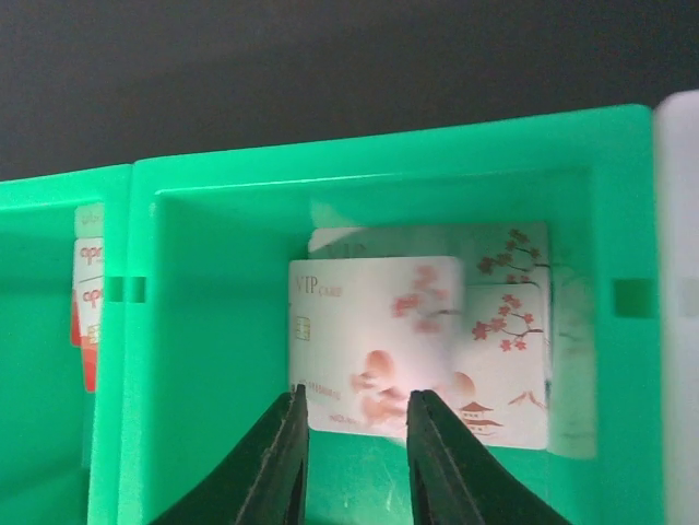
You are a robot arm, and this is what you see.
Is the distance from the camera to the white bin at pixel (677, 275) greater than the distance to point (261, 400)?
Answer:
no
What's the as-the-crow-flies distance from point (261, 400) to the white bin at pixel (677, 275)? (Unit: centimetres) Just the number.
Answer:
12.6
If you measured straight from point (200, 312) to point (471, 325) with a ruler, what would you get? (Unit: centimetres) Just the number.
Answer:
8.8
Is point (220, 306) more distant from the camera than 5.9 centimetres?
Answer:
yes
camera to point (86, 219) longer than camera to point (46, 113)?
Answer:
no
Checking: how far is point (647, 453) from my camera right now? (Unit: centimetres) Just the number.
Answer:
7.2
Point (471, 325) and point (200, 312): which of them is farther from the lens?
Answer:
point (471, 325)
